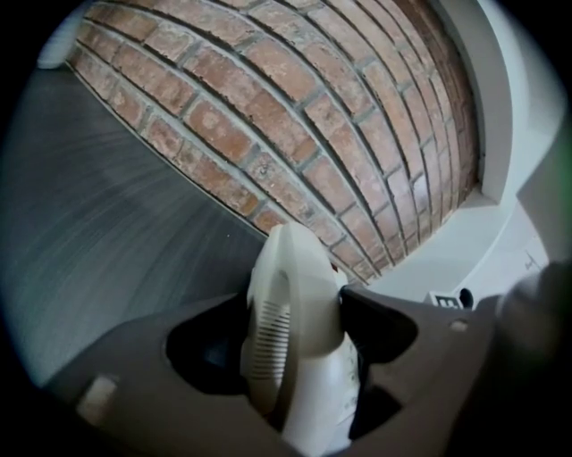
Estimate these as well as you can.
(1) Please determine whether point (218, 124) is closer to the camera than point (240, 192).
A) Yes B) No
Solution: A)
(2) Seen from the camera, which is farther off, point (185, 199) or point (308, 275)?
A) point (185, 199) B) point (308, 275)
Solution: A)
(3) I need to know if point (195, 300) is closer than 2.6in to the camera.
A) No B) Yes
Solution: A)
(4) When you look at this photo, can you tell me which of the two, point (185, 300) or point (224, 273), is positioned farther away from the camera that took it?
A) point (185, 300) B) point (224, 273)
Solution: B)
